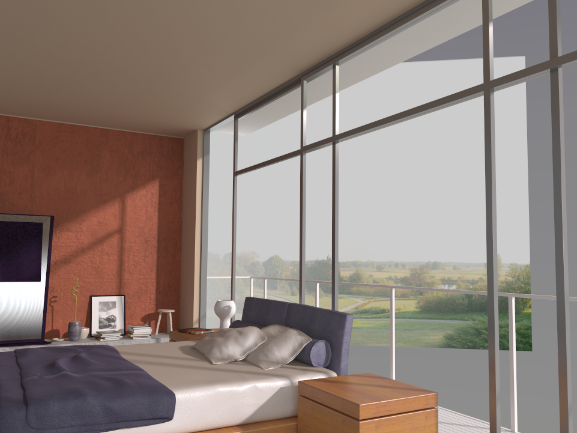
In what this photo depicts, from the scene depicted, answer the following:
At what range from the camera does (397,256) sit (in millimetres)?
23480

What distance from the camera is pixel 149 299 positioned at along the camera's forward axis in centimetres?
762

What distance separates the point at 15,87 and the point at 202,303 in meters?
3.52

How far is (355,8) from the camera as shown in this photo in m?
3.91

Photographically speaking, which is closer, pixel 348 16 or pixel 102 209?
pixel 348 16

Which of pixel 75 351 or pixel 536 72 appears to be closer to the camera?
pixel 536 72

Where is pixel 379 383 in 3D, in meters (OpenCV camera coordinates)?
(0.56, 1.02, 3.25)

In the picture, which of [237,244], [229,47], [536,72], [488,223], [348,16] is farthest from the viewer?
[237,244]

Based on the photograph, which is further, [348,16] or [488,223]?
[348,16]

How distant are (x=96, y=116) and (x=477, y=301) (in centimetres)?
1967

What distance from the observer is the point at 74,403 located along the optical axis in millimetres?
2730

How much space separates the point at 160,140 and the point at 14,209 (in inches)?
86.0

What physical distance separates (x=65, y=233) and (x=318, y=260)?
17.6m

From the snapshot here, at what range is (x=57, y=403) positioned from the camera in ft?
8.86

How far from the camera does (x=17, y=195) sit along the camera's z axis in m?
6.87

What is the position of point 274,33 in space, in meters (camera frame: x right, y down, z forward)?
(-0.11, -1.49, 4.35)

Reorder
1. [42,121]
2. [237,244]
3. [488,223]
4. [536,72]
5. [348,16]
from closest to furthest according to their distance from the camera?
[536,72] → [488,223] → [348,16] → [42,121] → [237,244]

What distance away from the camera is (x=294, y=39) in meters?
4.48

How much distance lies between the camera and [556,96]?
292 centimetres

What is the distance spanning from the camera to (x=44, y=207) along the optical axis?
7.02m

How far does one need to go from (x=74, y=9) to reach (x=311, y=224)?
2054cm

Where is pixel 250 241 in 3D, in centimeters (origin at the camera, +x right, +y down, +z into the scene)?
(-175, 117, 2468)

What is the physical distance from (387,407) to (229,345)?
1.49 meters
